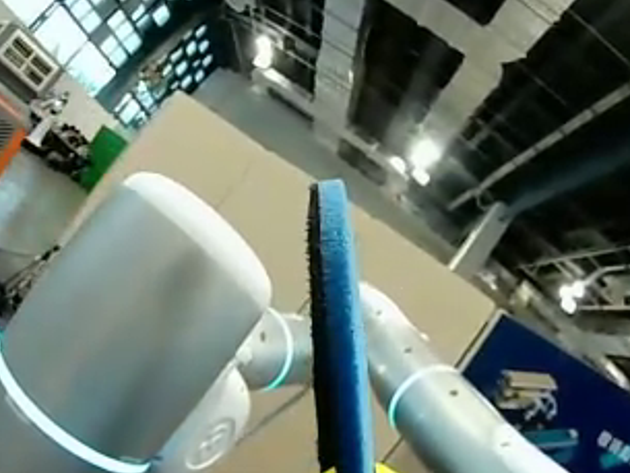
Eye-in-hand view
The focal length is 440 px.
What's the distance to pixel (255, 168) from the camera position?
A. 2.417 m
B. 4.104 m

A.

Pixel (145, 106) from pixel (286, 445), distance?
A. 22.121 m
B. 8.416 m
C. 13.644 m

B.

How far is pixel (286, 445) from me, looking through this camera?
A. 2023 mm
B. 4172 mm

A.

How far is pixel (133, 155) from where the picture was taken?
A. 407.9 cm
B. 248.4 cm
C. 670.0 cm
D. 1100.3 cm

B.

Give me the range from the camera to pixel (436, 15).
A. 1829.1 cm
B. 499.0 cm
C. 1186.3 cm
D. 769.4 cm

B.

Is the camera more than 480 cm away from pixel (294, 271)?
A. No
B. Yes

A.

